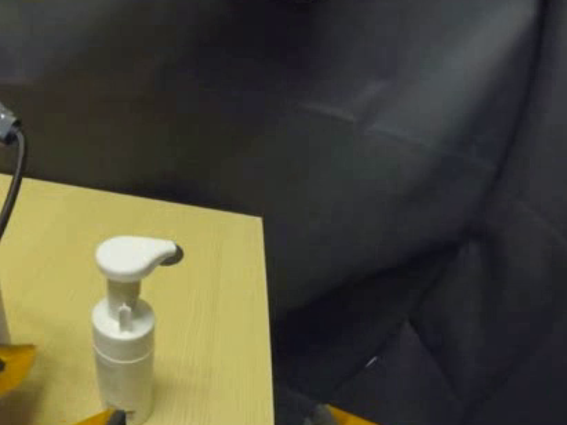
Q1. point [340, 188] further from lens than point [324, 42]
A1. yes

Q2. From where this photo was taken, how far away is point [495, 95]? Reply in plain English.
A2. Along the camera's viewing axis, point [495, 95] is 71.0 cm out.

Q3. What's the camera depth reading for point [469, 253]? Reply in plain English.
A3. Along the camera's viewing axis, point [469, 253] is 80.2 cm out.

Q4. How far is point [262, 171] from me, looking through this camera? Reply in plain English.
A4. From the lens, point [262, 171] is about 73.7 cm away.

